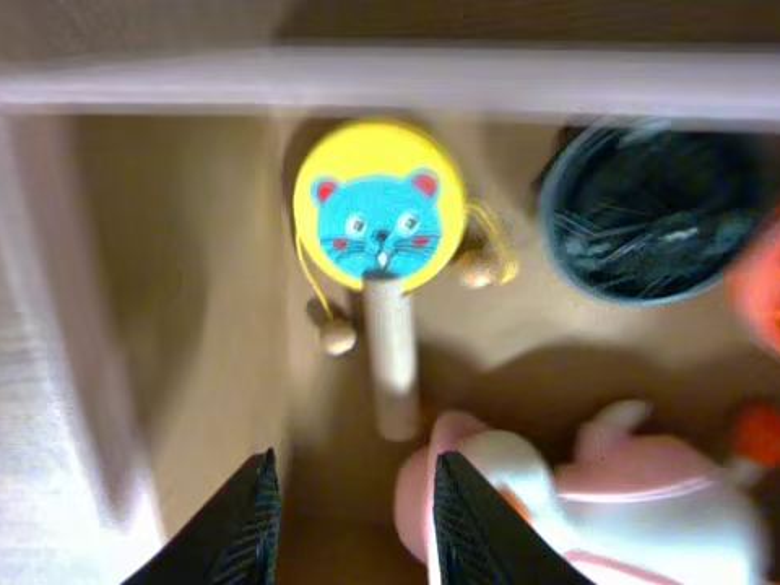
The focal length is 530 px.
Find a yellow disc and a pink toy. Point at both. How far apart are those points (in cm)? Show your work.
Yellow disc: at (379, 187), depth: about 14.9 cm
Pink toy: at (642, 511), depth: about 14.9 cm
Difference across the image: about 11.9 cm
Depth difference = 14.9 - 14.9 = 0.0 cm
Distance = sqrt(difference across the image^2 + depth difference^2) = sqrt(11.9^2 + 0.0^2) = 11.9 cm
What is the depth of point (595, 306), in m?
0.162
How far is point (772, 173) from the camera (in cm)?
12.1
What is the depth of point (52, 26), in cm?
15.6
